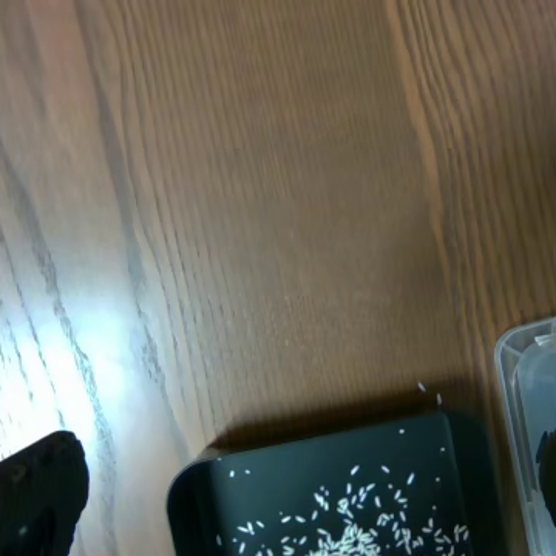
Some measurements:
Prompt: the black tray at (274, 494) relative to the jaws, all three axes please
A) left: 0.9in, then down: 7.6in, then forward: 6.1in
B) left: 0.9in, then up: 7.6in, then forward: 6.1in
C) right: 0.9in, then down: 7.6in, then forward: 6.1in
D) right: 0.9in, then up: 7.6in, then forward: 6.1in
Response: A

